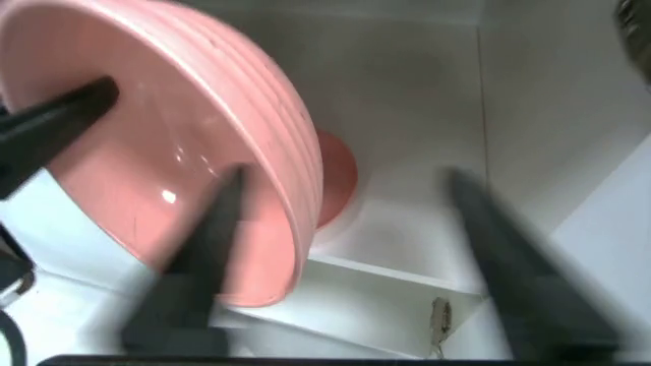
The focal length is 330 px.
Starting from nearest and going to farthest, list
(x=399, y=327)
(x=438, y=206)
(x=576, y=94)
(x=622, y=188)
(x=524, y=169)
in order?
(x=622, y=188) → (x=576, y=94) → (x=524, y=169) → (x=438, y=206) → (x=399, y=327)

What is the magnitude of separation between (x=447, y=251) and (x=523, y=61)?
20.4 centimetres

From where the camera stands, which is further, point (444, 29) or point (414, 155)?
point (444, 29)

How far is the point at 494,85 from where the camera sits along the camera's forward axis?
431 mm

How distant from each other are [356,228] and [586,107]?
0.752 feet

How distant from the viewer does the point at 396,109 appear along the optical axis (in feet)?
1.607

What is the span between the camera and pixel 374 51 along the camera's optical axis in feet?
1.925

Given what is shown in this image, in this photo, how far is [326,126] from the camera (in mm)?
473

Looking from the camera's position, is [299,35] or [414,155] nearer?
[414,155]

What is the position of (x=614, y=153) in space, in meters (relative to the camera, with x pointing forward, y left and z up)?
(0.154, -0.135, 0.015)

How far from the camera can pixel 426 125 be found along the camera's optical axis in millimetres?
465

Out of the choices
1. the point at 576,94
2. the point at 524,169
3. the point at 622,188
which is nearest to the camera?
the point at 622,188

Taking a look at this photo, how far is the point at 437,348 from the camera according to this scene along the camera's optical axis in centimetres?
46.1

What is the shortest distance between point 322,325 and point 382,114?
1.208 ft

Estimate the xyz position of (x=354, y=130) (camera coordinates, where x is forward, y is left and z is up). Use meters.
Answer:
(0.463, -0.041, 0.075)

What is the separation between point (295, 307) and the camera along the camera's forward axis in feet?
1.949

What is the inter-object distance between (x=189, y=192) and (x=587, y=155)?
21.8cm

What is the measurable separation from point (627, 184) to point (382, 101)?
15.07 inches

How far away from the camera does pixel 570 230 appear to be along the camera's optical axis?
0.604 feet

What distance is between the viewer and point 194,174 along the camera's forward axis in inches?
7.17

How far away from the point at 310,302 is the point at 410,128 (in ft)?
1.154

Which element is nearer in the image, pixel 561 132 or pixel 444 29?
pixel 561 132

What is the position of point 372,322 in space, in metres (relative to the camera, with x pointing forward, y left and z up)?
(0.567, -0.082, -0.237)
